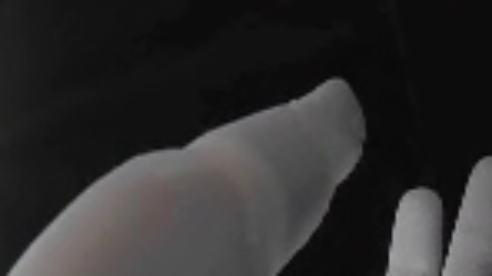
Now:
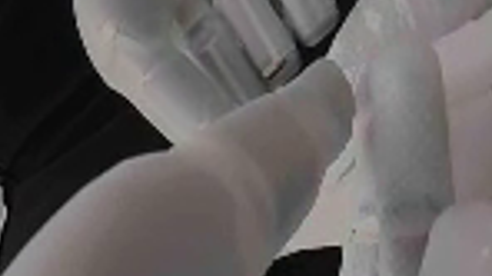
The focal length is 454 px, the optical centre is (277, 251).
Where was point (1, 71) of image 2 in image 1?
out of view
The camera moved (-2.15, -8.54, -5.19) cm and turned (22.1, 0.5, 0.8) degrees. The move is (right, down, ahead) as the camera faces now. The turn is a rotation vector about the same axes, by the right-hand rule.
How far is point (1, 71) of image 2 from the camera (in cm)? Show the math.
Same point in image 1: out of view, so can't triangulate
Estimated depth ≈ 116.3 cm
